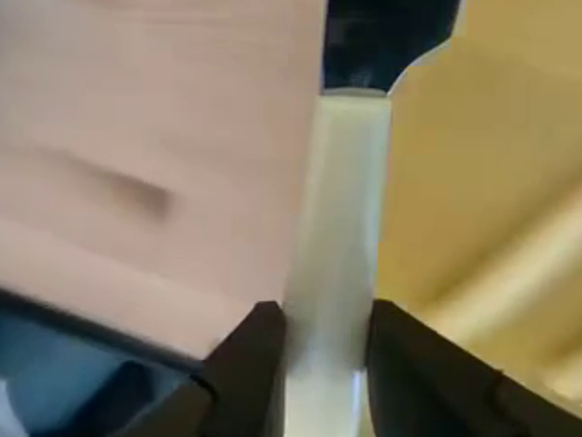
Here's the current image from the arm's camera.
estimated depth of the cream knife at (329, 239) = 3.8 in
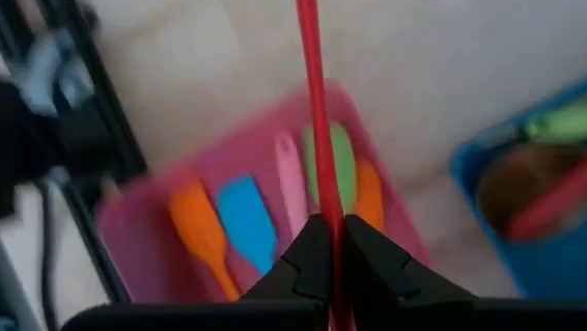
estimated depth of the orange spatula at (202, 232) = 11.2 in
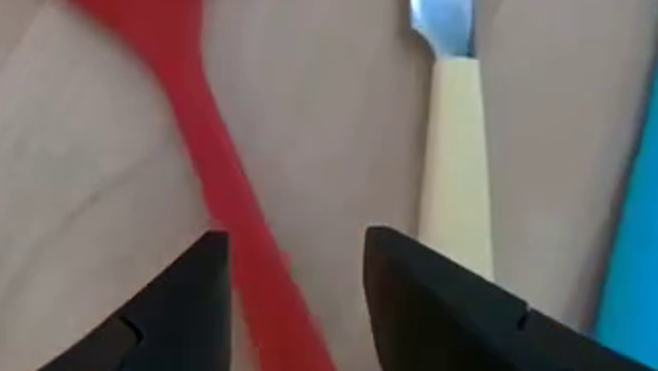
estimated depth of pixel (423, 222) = 5.9 in
